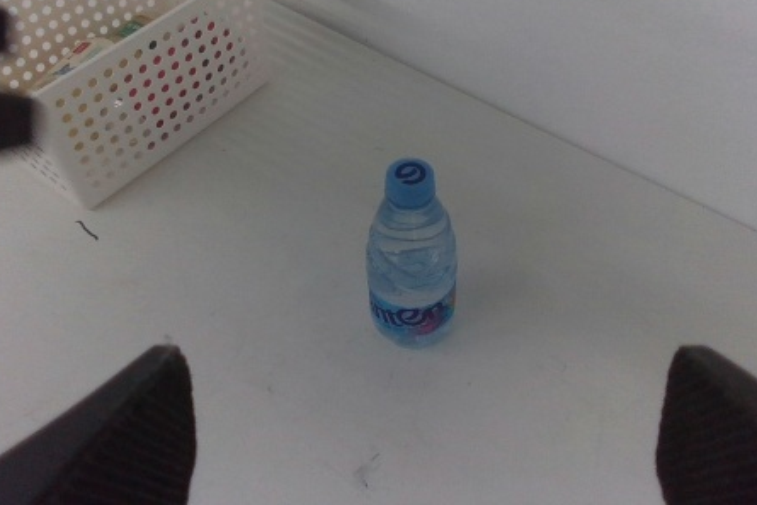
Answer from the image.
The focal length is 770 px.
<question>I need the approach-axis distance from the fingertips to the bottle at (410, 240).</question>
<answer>36.4 cm</answer>
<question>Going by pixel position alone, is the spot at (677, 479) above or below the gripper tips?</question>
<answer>below</answer>
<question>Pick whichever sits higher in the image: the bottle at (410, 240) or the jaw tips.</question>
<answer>the bottle at (410, 240)</answer>
